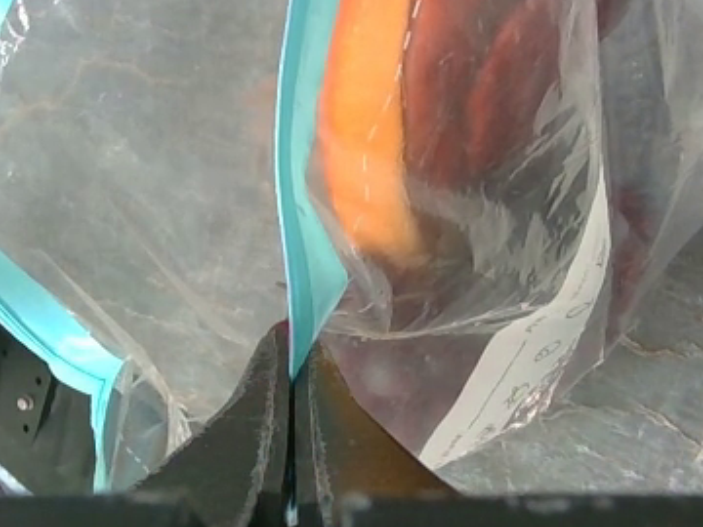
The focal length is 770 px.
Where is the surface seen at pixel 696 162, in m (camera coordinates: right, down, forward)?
(0.141, -0.042, 0.321)

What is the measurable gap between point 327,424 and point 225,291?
0.353 m

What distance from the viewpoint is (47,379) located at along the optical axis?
0.515 meters

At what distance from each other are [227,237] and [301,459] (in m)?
0.357

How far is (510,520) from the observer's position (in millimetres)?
34

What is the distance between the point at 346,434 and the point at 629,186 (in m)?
0.269

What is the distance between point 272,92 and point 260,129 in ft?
0.070

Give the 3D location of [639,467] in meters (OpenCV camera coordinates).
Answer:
(0.127, 0.090, 0.345)

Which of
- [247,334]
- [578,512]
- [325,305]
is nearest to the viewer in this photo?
[578,512]

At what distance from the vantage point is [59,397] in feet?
1.703

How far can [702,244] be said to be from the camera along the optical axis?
324 millimetres

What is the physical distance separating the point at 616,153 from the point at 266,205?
188mm

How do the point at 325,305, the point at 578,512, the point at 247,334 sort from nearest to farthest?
the point at 578,512, the point at 325,305, the point at 247,334

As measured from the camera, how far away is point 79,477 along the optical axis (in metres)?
0.516

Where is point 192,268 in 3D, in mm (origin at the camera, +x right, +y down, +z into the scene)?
(-96, 3, 454)

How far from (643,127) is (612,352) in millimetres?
99

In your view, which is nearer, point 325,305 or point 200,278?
point 325,305

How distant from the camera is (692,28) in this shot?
0.314m

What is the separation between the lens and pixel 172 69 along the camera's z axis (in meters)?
0.447

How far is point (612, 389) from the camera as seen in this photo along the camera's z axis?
1.140ft

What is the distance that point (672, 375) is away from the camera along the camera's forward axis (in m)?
0.335
